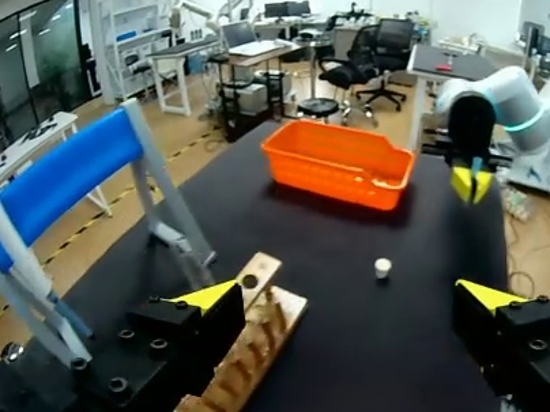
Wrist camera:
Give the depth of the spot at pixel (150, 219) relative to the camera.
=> Somewhere near 51.7 centimeters.
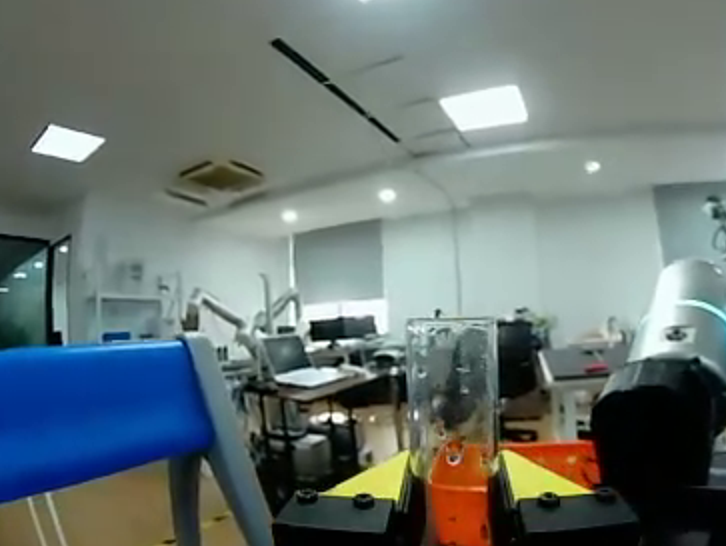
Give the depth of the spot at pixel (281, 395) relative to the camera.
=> Somewhere near 187.9 centimeters.
